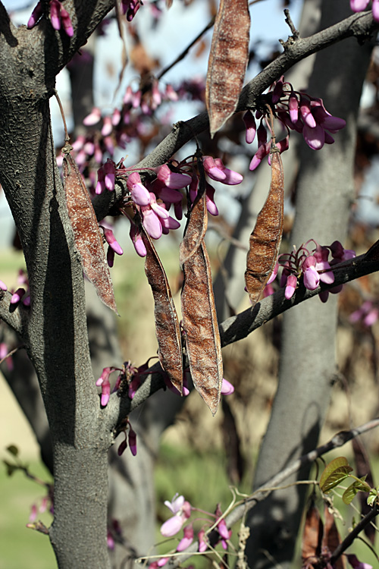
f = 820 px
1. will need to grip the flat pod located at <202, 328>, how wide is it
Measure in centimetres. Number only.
1.6
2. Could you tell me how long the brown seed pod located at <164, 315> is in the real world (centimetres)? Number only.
8.2
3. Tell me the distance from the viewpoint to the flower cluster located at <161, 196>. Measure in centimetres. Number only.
39.5
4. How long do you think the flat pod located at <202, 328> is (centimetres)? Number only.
8.2
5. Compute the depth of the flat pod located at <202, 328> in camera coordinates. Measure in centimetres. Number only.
39.2
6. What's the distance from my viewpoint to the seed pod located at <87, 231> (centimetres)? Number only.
38.3
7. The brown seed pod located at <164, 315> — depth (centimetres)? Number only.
39.4
